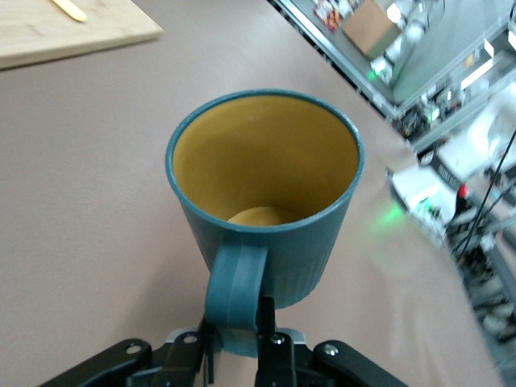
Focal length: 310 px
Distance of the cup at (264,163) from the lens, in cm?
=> Looking through the camera, the cup at (264,163) is about 17.0 cm away.
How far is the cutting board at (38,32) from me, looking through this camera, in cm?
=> Seen from the camera, the cutting board at (38,32) lies at a depth of 33.8 cm.
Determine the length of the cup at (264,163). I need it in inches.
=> The true length of the cup at (264,163), not its pixel size, is 4.0 in.
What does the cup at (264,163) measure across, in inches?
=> The cup at (264,163) is roughly 2.4 in across.
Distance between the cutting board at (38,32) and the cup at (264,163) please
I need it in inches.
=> The 3D distance between the cutting board at (38,32) and the cup at (264,163) comes to 13.3 in.
